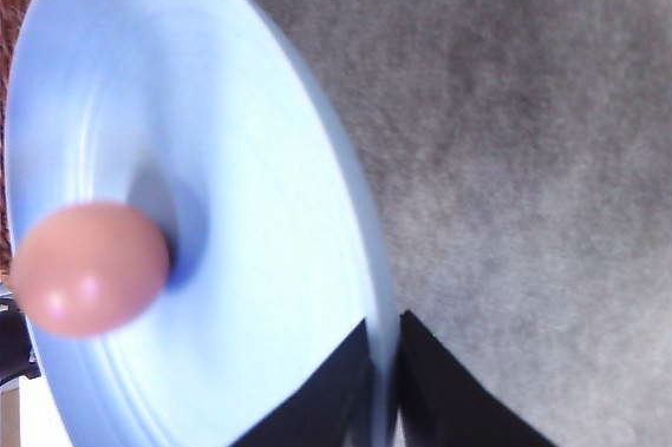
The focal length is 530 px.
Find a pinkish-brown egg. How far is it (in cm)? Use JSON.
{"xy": [90, 264], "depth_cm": 16.9}
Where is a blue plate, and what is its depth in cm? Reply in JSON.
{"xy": [161, 97], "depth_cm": 17.5}
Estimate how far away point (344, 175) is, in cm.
9.4
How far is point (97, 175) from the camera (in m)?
0.206
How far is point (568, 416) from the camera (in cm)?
17.9
